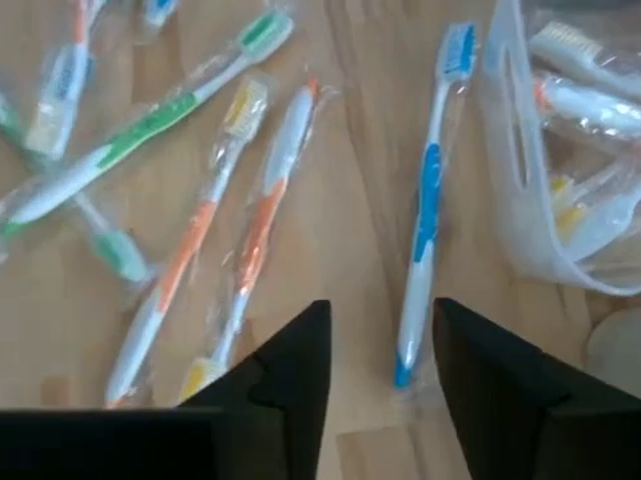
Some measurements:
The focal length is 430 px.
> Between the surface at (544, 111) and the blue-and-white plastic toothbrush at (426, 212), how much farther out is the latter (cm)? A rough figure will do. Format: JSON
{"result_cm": 4}
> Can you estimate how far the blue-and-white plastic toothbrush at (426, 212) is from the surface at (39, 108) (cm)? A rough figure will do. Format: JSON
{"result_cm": 20}
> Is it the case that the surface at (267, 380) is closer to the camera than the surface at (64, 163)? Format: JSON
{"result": true}
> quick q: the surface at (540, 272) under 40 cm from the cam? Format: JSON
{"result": true}
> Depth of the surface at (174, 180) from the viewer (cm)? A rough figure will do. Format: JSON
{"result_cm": 23}
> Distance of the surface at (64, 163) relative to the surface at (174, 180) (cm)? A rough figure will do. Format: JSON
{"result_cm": 6}
